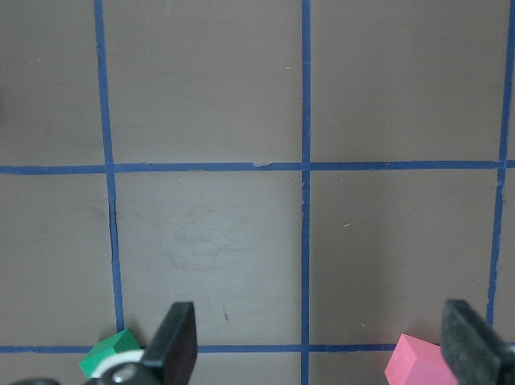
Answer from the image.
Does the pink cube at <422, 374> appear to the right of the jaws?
yes
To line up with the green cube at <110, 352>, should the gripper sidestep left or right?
left
